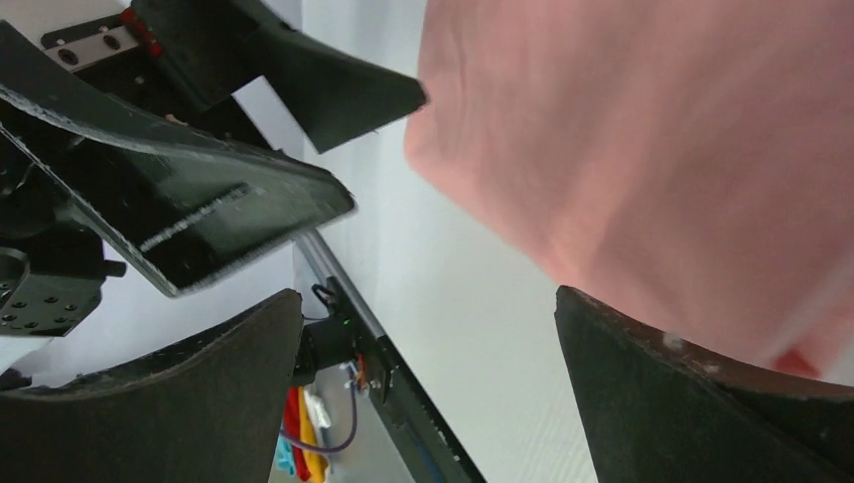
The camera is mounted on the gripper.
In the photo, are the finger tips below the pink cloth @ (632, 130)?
Yes.
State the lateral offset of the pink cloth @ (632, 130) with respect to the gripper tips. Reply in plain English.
The sideways correction needed to align the end effector with the pink cloth @ (632, 130) is 9.4cm right.
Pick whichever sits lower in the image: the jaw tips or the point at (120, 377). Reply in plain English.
In the image, the point at (120, 377) appears lower than the jaw tips.
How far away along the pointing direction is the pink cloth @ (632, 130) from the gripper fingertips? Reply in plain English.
The gripper's remaining advance to be level with the pink cloth @ (632, 130) is 8.6cm.
